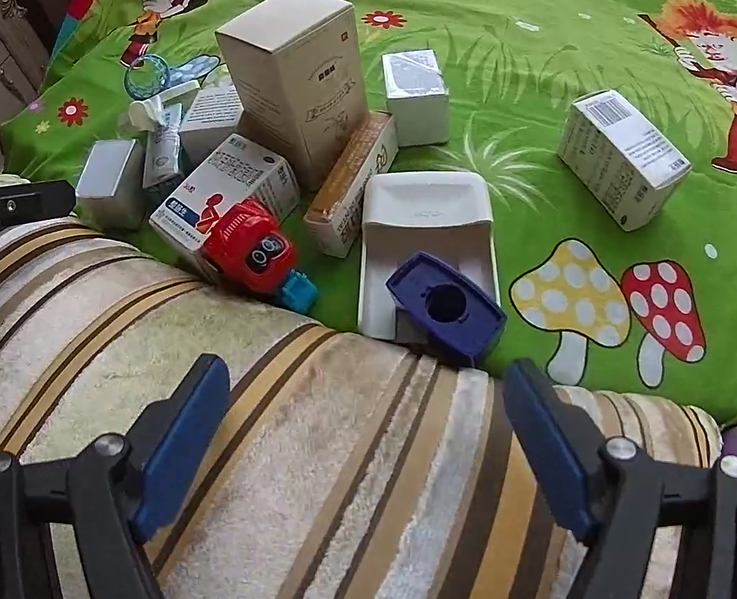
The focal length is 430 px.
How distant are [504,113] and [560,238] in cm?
9.7

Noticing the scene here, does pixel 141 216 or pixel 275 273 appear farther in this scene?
pixel 141 216

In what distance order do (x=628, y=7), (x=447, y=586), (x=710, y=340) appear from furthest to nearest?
1. (x=628, y=7)
2. (x=710, y=340)
3. (x=447, y=586)

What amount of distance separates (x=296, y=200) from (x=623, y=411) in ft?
0.637

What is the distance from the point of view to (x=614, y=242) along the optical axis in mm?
205

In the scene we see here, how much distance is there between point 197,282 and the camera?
19.4cm

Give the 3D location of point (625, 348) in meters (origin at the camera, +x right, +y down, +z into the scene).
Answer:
(0.125, 0.028, 0.182)

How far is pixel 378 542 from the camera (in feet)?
0.323

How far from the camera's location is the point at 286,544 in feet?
0.317

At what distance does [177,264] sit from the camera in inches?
8.79

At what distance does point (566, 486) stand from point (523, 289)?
5.37 inches

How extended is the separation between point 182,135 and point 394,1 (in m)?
0.247

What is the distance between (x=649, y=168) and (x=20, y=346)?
296mm

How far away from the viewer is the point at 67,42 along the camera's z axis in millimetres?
300

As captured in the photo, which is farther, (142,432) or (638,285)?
(638,285)

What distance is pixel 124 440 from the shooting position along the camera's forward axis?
0.252 ft

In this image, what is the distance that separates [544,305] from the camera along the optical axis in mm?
196

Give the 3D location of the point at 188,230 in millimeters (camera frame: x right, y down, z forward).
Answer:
(-86, -31, 189)

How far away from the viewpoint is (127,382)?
0.414 feet

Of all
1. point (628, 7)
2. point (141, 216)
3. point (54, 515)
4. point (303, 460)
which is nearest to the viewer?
point (54, 515)

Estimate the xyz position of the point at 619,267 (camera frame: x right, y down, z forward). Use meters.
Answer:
(0.132, -0.013, 0.199)

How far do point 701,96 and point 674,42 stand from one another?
0.085 meters

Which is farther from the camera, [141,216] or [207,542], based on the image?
[141,216]
